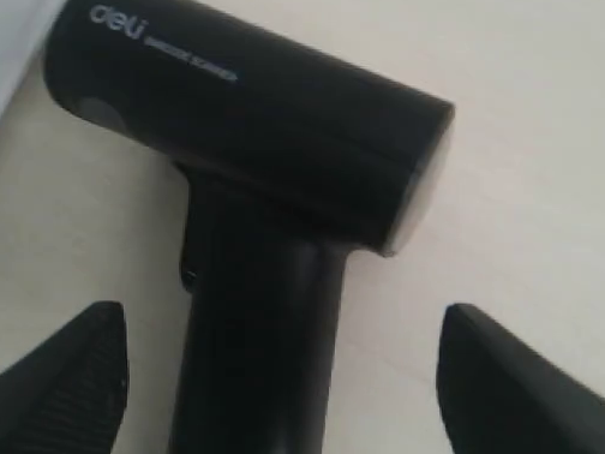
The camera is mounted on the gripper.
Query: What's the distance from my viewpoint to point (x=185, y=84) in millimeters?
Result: 132
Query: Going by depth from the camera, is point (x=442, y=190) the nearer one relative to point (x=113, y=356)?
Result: No.
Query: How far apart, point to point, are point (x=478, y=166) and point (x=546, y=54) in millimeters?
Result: 40
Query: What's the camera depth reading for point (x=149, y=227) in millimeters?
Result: 196
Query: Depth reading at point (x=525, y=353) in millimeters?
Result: 99
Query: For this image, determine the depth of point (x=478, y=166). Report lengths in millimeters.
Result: 175
